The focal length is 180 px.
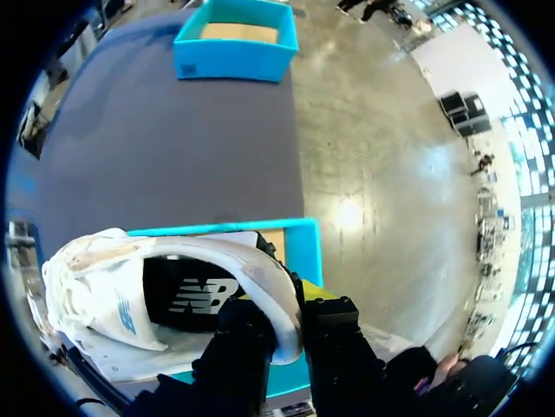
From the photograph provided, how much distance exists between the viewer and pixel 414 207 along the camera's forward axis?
6.031ft

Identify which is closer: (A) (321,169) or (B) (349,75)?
(A) (321,169)

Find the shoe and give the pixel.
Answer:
(131, 287)

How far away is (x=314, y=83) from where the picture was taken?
1444 millimetres

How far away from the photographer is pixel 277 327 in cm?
7.6

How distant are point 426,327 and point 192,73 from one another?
3.922 meters

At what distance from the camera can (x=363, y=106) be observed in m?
1.659

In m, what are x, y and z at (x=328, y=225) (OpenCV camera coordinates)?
(0.294, 0.089, 1.379)

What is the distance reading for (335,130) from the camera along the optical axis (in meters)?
1.473

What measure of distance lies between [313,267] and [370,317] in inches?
68.03

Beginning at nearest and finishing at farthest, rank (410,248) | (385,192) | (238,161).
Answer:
1. (238,161)
2. (385,192)
3. (410,248)

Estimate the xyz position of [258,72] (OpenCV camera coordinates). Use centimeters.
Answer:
(-8.4, -38.1, 38.0)

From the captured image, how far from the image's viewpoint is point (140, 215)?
30.2 centimetres

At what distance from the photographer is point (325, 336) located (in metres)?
0.066

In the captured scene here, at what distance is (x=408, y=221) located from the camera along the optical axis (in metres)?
1.777

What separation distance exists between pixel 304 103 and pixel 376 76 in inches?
63.23

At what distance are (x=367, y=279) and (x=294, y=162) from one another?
1463 millimetres

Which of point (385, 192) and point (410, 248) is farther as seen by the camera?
point (410, 248)
